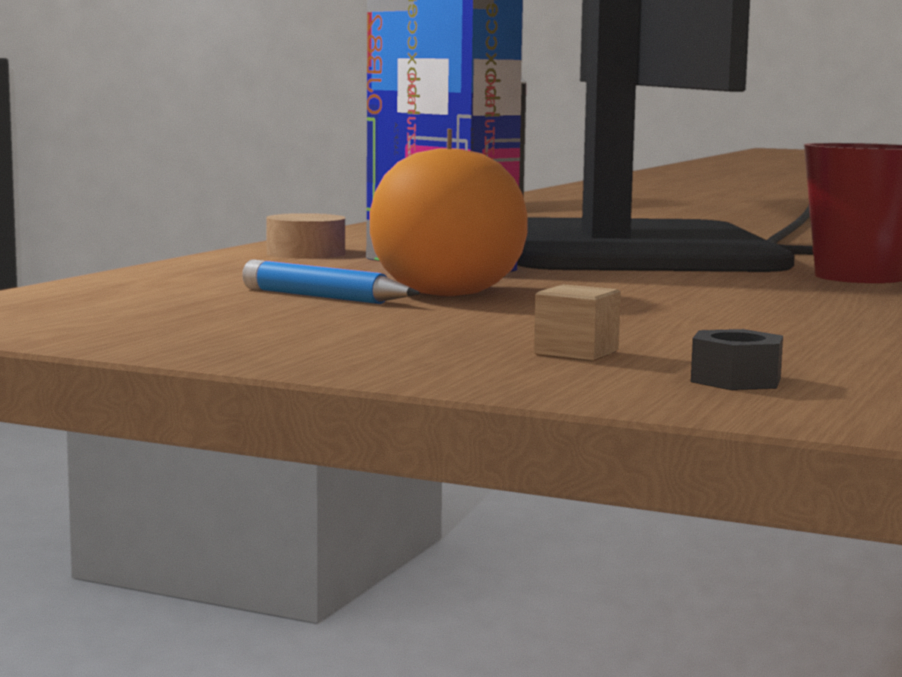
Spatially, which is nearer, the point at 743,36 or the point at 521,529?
the point at 743,36

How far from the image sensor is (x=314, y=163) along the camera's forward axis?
3.51 m

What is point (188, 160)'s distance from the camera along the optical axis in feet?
11.40

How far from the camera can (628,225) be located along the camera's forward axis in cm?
93.9

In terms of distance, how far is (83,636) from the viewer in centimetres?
194.6

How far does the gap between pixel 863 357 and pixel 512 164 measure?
28.9cm

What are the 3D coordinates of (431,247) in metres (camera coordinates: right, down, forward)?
(-0.010, -0.044, 0.718)

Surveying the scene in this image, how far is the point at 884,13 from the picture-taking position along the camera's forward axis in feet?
11.82

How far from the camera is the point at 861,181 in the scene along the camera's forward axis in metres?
0.81

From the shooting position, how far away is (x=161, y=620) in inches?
79.06

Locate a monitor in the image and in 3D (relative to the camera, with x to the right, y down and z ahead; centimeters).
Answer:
[614, 71], at (10.3, -16.8, 92.1)

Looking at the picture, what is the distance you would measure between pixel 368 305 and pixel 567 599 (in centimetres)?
145.4

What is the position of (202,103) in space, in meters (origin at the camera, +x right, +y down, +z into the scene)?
(-0.585, -0.554, 3.456)

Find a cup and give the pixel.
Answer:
(855, 210)

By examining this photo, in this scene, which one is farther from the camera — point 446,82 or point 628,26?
point 628,26

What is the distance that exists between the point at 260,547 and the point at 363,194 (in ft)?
5.42

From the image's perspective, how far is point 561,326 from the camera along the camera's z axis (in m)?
0.59

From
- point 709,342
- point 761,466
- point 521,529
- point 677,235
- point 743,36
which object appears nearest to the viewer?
point 761,466

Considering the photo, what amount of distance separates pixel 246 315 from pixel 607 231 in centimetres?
32.4
